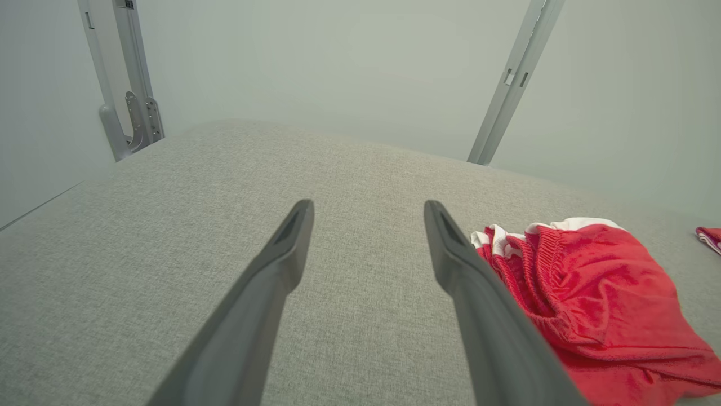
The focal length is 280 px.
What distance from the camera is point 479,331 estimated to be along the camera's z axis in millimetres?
67

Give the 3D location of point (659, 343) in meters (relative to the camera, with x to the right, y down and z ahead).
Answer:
(0.193, 0.095, 0.166)

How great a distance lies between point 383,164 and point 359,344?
0.24 metres

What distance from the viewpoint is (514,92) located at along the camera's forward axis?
0.61m

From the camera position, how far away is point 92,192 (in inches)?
9.73

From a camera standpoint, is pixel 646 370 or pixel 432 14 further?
pixel 432 14

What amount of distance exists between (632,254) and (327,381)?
262 mm

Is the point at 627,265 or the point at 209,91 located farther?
the point at 209,91

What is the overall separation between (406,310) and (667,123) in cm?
81.2

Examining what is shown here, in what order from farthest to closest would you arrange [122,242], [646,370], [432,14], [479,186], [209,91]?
1. [209,91]
2. [432,14]
3. [479,186]
4. [122,242]
5. [646,370]

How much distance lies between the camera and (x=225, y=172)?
0.30 metres

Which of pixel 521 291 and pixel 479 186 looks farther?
pixel 479 186

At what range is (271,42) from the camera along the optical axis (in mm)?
613

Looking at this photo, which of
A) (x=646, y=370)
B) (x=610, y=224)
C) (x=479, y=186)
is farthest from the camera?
(x=479, y=186)

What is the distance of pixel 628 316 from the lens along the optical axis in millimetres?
177

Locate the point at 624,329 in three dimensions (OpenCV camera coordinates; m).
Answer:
(0.172, 0.088, 0.172)

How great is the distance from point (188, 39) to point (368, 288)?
73.2 cm

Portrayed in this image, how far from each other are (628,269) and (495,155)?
526 millimetres

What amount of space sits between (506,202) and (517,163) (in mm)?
421

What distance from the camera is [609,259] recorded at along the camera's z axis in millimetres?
224

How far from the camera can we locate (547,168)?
2.259 feet

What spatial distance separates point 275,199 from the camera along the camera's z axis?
0.28 meters

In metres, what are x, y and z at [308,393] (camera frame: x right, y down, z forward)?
(-0.030, 0.111, 0.153)
